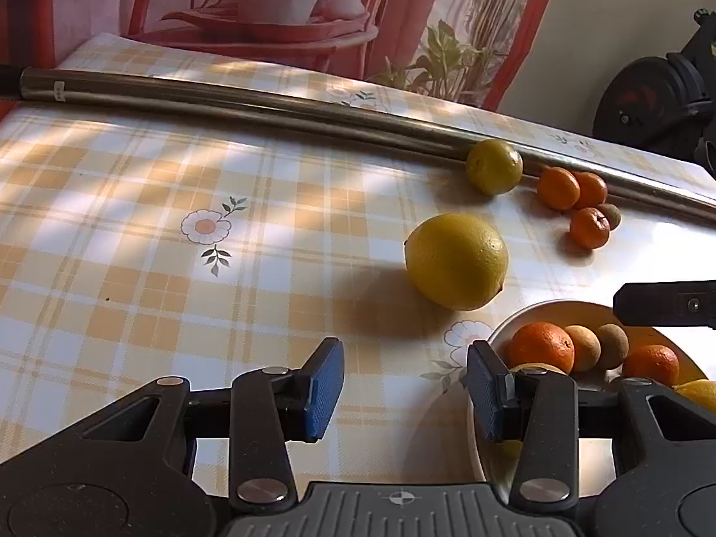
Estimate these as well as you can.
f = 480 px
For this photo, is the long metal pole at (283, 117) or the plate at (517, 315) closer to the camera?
the plate
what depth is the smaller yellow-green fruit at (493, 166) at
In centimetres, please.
around 37.9 cm
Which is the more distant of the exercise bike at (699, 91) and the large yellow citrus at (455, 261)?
the exercise bike
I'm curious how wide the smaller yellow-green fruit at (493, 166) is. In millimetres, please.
around 48 mm
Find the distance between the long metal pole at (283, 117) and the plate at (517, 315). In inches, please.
around 9.5 in
